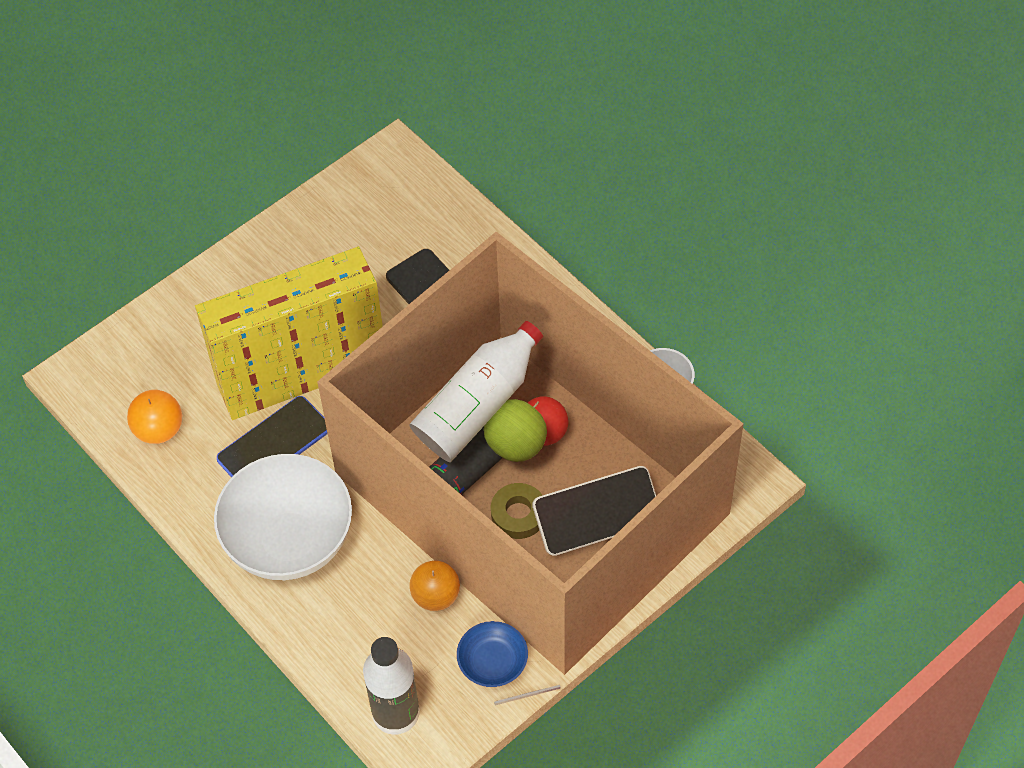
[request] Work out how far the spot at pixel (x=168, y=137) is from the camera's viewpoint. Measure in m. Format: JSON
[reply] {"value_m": 3.68}
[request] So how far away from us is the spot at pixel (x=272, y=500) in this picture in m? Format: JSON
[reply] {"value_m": 2.49}
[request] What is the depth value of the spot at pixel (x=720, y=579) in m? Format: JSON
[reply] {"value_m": 3.17}
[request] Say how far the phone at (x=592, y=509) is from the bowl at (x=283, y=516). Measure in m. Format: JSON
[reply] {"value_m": 0.39}
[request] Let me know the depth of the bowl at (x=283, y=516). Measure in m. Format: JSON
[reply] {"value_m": 2.49}
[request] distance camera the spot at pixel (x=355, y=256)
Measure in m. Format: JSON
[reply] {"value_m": 2.47}
